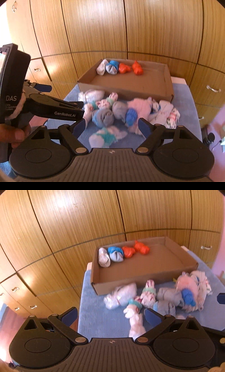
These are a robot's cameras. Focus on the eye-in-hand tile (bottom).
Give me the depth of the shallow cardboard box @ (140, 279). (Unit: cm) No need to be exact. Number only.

27

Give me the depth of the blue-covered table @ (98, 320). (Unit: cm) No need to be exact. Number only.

25

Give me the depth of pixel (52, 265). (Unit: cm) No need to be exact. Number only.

44

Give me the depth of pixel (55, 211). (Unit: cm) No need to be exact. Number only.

27

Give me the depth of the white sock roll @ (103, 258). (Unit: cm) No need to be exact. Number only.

37

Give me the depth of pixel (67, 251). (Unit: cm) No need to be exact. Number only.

40

